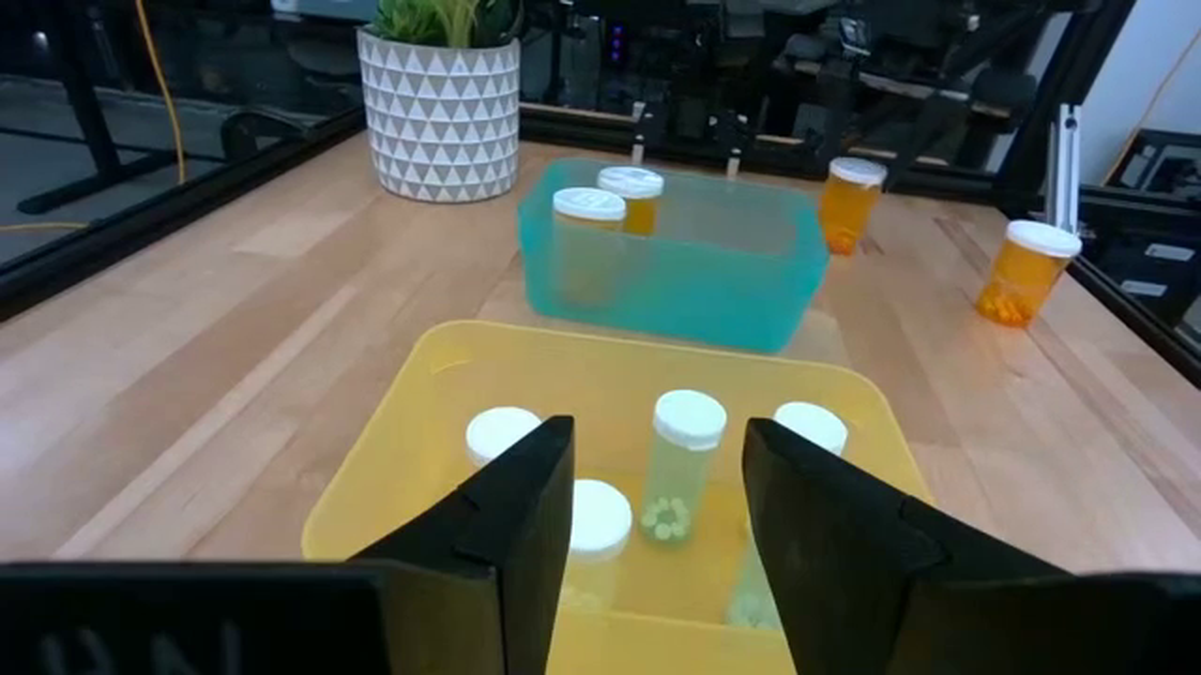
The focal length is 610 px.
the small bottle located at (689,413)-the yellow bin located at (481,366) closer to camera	The small bottle
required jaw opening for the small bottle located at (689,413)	0.9 inches
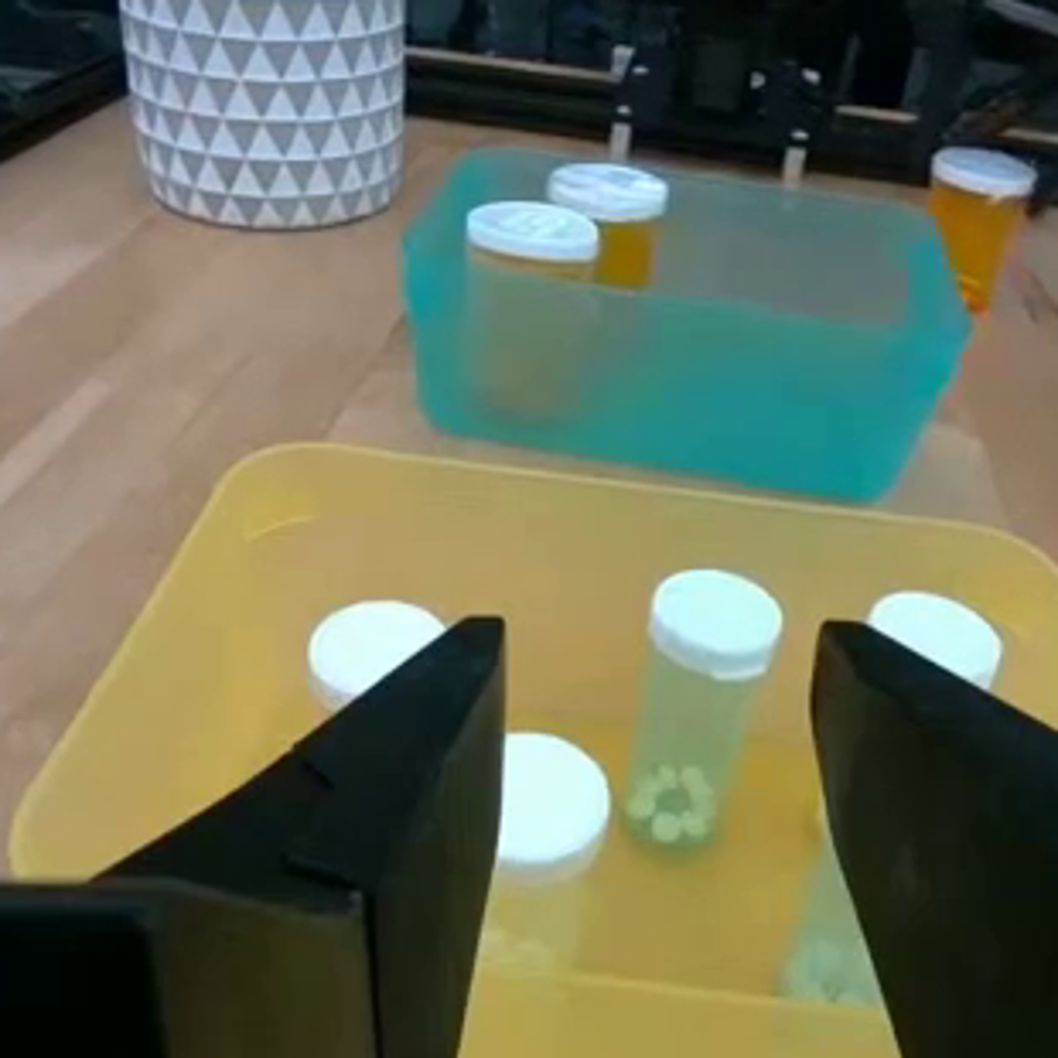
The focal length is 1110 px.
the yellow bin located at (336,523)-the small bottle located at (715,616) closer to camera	The small bottle
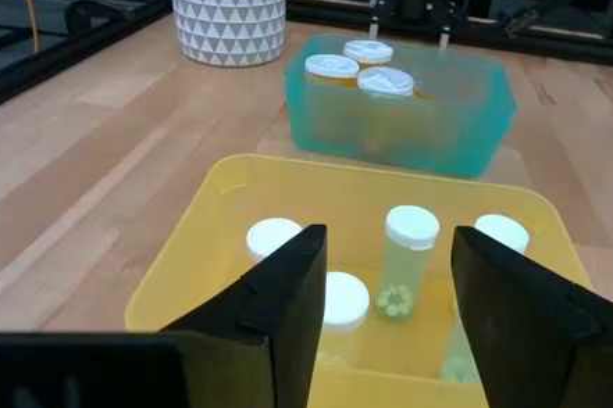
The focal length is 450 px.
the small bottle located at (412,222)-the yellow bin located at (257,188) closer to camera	The small bottle
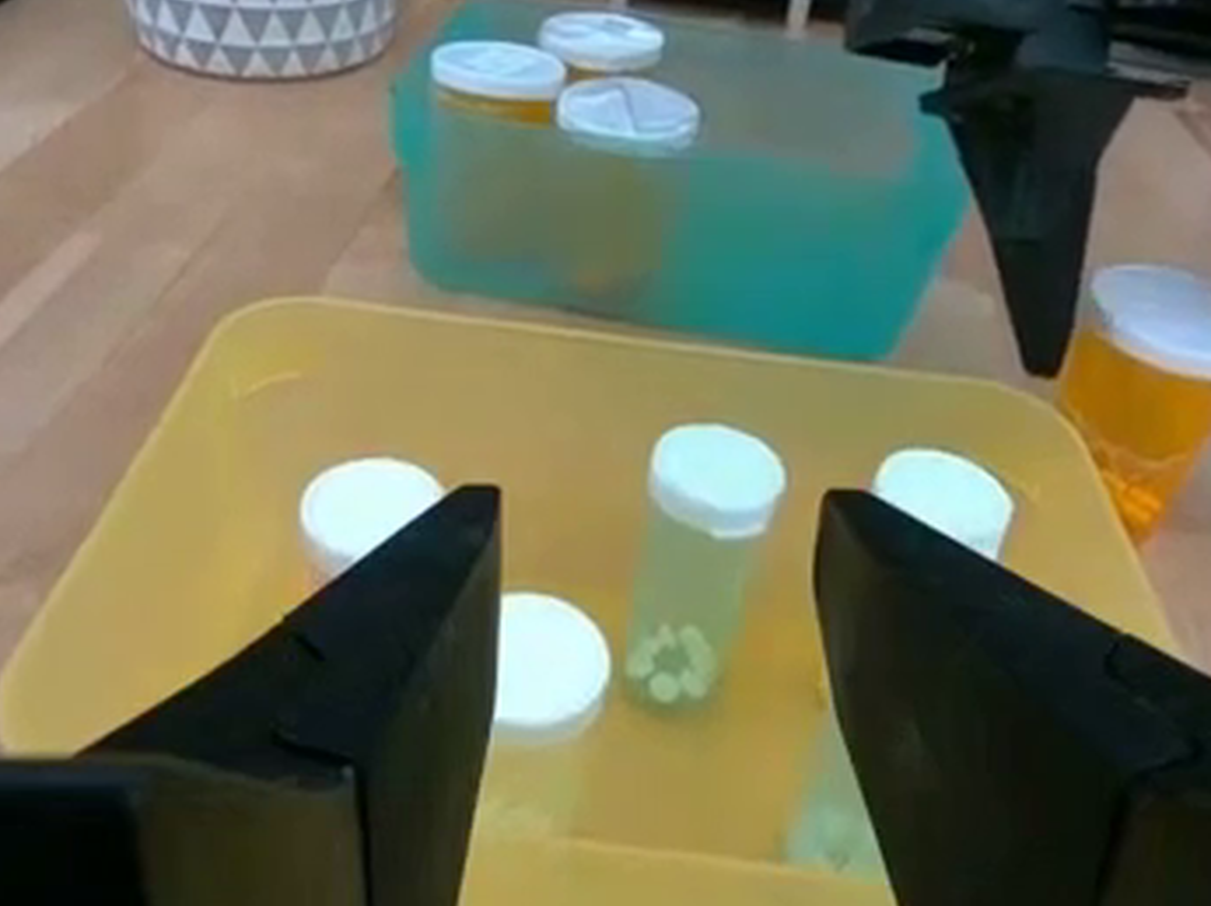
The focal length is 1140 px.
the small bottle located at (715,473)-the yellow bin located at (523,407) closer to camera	The small bottle
